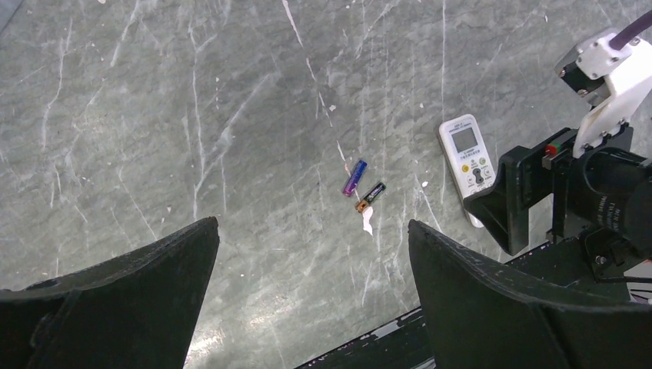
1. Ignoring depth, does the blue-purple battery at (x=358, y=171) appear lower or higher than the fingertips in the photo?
higher
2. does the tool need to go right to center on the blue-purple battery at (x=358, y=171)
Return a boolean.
true
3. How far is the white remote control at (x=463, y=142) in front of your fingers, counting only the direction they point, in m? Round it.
0.20
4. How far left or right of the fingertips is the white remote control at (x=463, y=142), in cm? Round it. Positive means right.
17
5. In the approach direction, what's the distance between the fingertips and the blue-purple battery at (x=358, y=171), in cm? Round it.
17
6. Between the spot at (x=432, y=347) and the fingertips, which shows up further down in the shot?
the spot at (x=432, y=347)
